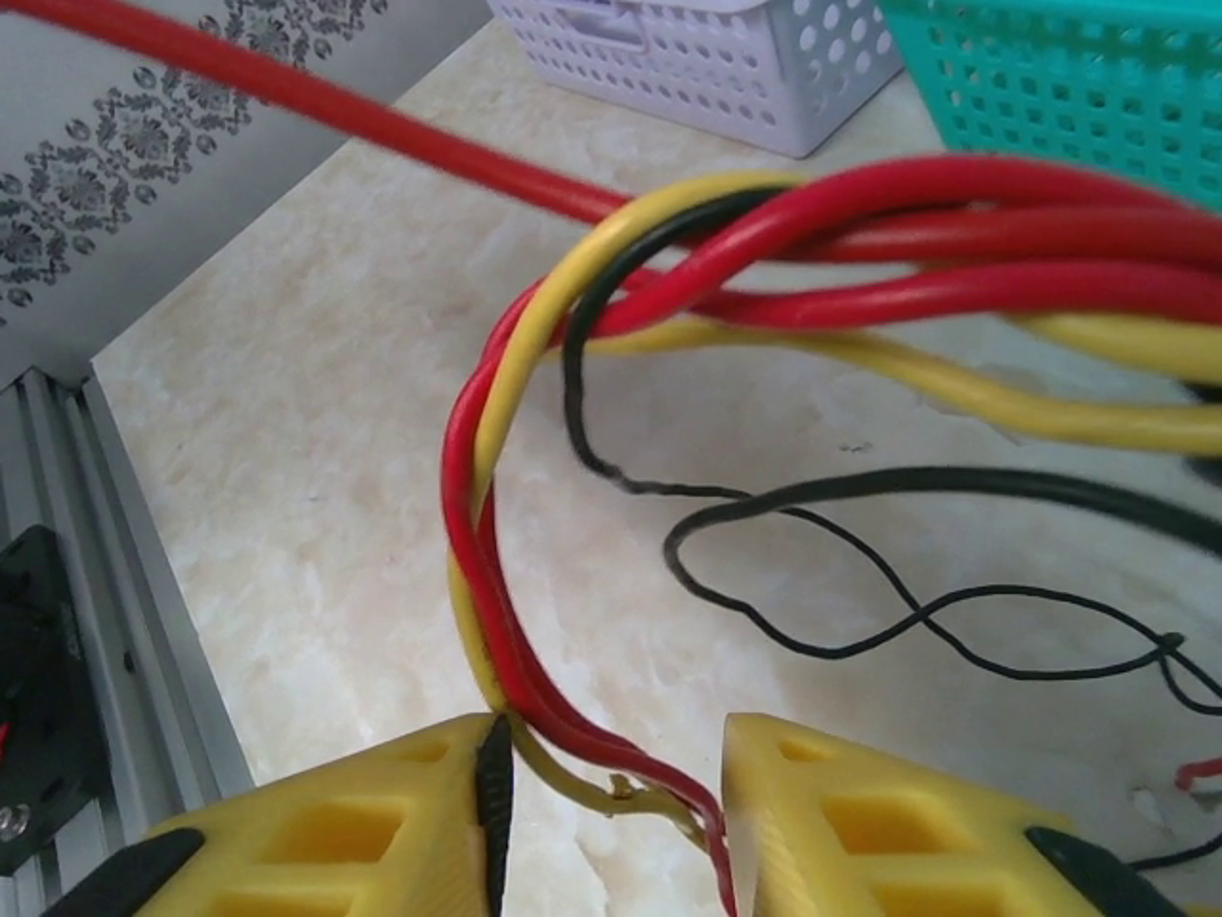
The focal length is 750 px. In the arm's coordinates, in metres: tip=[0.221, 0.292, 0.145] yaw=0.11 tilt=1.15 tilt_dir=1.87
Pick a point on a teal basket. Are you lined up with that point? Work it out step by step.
Teal basket: at (1104, 85)
Where the gripper would land if lowered straight down: (668, 787)
Offset right in the image ≈ 0.128 m
Offset up in the image ≈ 0.185 m
Image right, in the arm's axes = (cos(yaw), sin(yaw)) = (cos(0.11), sin(0.11)) = (0.994, 0.110)
Image up, in the arm's axes = (-sin(yaw), cos(yaw)) = (-0.110, 0.994)
Move = offset right × image right + offset up × image up = 0.128 × (0.994, 0.110) + 0.185 × (-0.110, 0.994) = (0.107, 0.198) m
Target = tip + move = (0.221, 0.292) + (0.107, 0.198) = (0.328, 0.490) m
Length of the move = √(0.107² + 0.198²) = 0.225 m
Lined up (within 0.02 m)? 0.225 ≥ 0.02, so no
